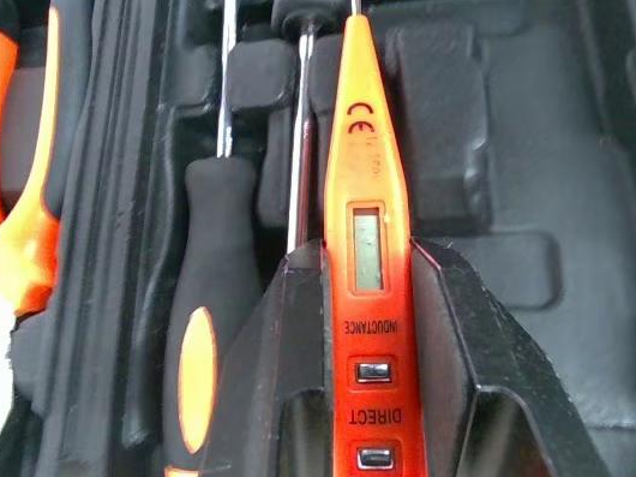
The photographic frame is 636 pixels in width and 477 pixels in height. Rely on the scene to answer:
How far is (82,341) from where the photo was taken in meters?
0.119

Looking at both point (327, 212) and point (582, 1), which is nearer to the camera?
point (327, 212)

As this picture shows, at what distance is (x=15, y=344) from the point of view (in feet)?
0.417

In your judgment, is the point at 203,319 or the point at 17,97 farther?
the point at 17,97

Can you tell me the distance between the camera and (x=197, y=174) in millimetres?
123

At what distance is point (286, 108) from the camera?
123 mm

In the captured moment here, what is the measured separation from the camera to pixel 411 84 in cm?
11.4

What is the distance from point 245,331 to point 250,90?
7.5 cm

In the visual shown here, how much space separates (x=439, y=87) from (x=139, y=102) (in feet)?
0.255

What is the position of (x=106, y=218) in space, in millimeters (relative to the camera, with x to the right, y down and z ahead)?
(-55, -5, 123)

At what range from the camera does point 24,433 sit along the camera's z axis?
0.127 m

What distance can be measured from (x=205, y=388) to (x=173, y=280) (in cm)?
2.9

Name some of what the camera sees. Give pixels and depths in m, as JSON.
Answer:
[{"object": "orange tester screwdriver", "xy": [360, 170], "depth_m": 0.097}, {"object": "black-and-orange screwdriver", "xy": [201, 338], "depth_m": 0.113}]

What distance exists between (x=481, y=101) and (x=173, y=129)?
80mm

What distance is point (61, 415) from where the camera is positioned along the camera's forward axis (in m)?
0.115

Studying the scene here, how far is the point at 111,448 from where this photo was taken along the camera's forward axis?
112 millimetres

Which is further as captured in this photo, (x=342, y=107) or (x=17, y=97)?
(x=17, y=97)

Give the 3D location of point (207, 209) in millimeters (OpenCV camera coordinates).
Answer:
(-28, -7, 120)
